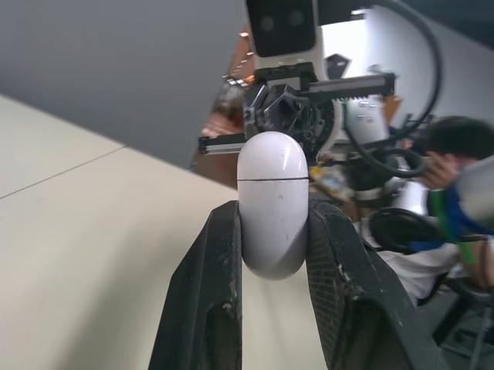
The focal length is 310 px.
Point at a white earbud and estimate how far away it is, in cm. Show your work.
Pixel: (272, 169)
Edges: (273, 132), (273, 279)
Size in the image = 279 - 132 = 147 px
Actual size ≈ 4.2 cm
Distance = focal length × actual size / size in the image = 310 × 4.2 / 147 = 8.9 cm
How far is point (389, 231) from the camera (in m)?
0.327
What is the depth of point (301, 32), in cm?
17.5
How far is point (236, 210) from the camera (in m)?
0.090
